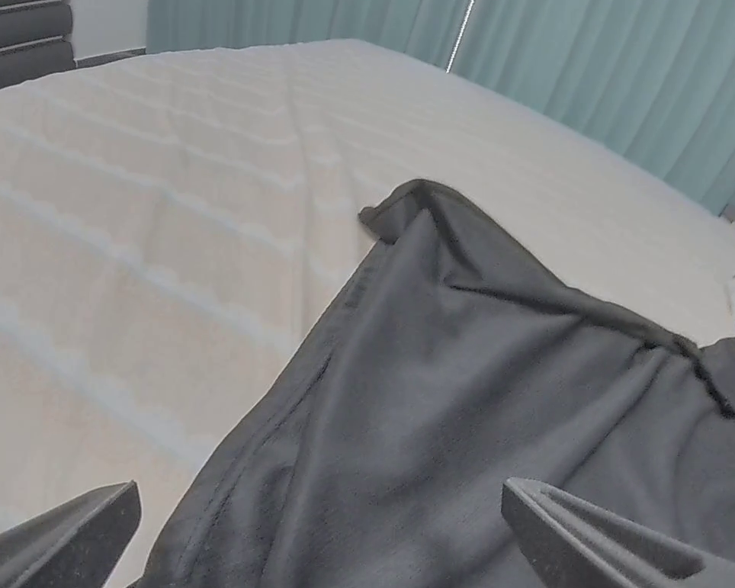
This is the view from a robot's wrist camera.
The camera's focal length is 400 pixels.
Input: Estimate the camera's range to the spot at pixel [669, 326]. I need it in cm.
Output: Depth: 37.8 centimeters.
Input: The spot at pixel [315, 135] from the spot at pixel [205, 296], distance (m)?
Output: I'd say 0.278 meters.
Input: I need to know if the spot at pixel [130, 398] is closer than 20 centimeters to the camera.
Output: Yes.
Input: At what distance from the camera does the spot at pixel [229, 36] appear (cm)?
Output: 164.6 centimeters from the camera.
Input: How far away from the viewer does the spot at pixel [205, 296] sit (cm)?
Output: Looks like 21.7 centimeters.
